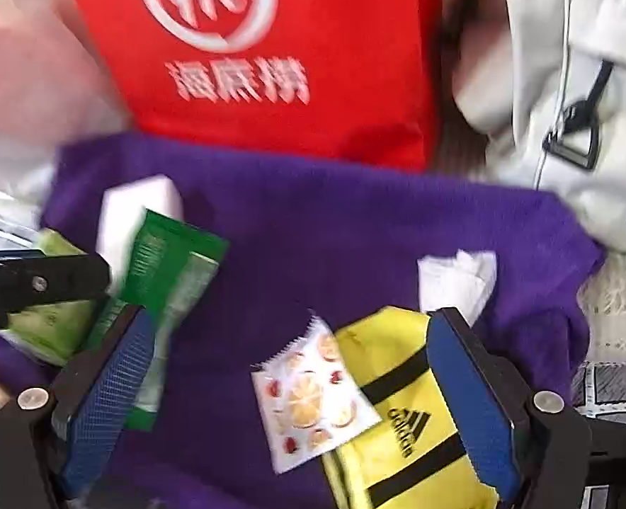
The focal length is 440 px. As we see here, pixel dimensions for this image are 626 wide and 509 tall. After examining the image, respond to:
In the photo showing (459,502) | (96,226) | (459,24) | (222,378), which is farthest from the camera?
(96,226)

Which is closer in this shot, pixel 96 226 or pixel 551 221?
pixel 551 221

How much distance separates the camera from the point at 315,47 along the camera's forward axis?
0.699 ft

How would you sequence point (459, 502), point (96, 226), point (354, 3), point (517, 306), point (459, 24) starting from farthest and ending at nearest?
point (96, 226)
point (459, 24)
point (517, 306)
point (354, 3)
point (459, 502)

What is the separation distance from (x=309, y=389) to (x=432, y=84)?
18.5cm

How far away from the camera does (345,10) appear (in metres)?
0.192

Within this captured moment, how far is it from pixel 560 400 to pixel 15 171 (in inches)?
15.24

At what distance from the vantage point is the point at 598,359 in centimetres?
20.1

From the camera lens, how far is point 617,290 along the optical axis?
22.1cm

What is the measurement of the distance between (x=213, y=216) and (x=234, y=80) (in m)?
0.095

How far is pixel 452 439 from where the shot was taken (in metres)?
0.145

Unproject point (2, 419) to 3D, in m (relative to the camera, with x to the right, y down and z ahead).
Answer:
(-0.057, 0.034, 0.063)

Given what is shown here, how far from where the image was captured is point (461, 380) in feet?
0.311

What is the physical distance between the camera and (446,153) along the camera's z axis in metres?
0.302

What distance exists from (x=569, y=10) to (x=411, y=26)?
0.085 m

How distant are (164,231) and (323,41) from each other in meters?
0.141

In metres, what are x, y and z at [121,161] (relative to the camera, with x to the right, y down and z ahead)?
(-0.151, -0.070, 0.315)

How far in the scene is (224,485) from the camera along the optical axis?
0.191 m

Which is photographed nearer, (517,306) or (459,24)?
(517,306)

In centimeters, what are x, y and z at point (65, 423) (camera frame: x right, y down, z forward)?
(-4.5, 3.3, 6.7)

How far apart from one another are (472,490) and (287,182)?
21.3 centimetres

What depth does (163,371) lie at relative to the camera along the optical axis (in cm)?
23.3

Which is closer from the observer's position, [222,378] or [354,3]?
[354,3]
